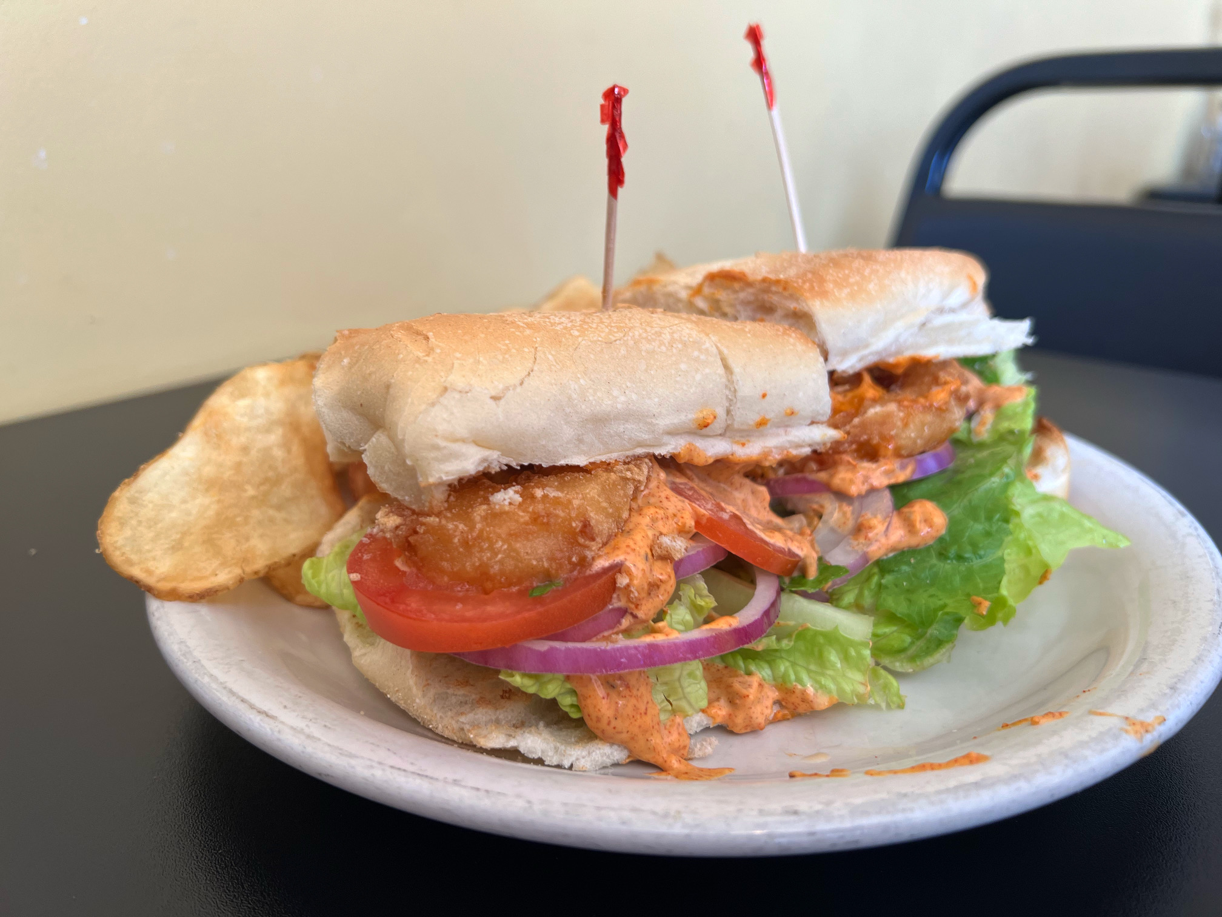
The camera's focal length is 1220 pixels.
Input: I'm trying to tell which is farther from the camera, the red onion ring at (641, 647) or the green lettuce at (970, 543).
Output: the green lettuce
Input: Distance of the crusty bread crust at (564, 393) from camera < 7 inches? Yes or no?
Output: no
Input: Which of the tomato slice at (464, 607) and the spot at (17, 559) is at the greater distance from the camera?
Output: the spot at (17, 559)
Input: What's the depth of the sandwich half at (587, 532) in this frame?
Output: 9.2 inches
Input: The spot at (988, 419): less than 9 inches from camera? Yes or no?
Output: no
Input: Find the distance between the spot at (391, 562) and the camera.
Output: 9.4 inches
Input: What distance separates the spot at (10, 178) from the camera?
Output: 14.0 inches
